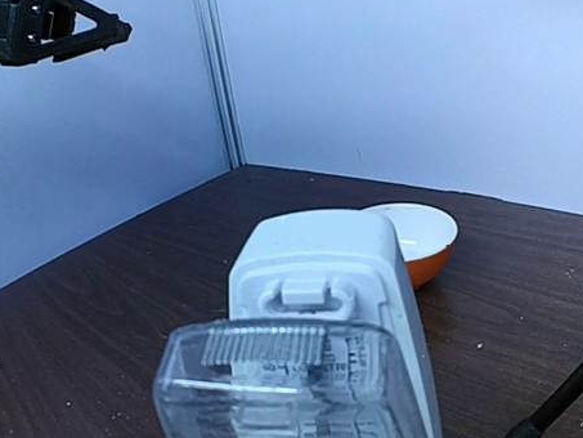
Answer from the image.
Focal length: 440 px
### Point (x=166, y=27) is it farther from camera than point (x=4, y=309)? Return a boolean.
true

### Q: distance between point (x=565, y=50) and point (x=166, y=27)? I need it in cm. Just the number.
66.9

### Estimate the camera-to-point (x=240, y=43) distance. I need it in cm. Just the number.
79.1

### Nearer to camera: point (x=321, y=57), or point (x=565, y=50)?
point (x=565, y=50)

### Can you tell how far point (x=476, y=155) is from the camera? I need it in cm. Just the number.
56.2

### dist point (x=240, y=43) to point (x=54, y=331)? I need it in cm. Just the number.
60.7

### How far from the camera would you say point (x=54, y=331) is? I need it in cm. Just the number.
43.2

